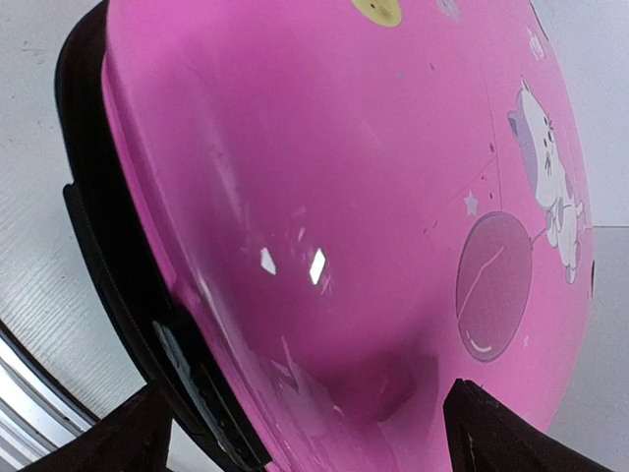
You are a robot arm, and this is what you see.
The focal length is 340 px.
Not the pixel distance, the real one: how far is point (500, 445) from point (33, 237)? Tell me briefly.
The distance from point (500, 445) to point (33, 237) is 29 centimeters.
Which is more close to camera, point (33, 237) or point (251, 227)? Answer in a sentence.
Of point (33, 237) and point (251, 227), the lower depth value goes to point (251, 227).
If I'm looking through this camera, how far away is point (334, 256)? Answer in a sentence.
As far as I can tell, point (334, 256) is 11 centimeters from the camera.
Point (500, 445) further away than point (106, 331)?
Nope
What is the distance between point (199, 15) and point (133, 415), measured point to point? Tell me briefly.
The 3D distance between point (199, 15) and point (133, 415) comes to 12 centimeters.
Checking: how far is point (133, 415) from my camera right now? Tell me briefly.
In camera coordinates, point (133, 415) has a depth of 7 centimeters.
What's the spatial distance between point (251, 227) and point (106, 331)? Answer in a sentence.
A straight line from point (251, 227) to point (106, 331) would be 21 centimeters long.
